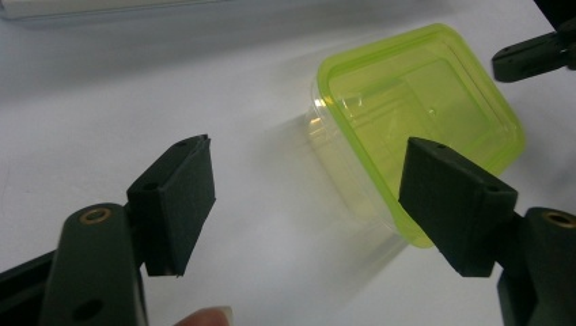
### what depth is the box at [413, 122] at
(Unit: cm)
around 23.4 cm

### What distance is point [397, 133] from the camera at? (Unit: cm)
around 22.8 cm

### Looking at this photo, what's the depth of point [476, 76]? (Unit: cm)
around 21.6 cm

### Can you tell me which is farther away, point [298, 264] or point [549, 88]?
point [549, 88]

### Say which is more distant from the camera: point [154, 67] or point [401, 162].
point [401, 162]

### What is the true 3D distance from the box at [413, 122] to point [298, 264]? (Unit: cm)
around 14.5 cm

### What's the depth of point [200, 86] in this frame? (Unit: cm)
around 18.3 cm

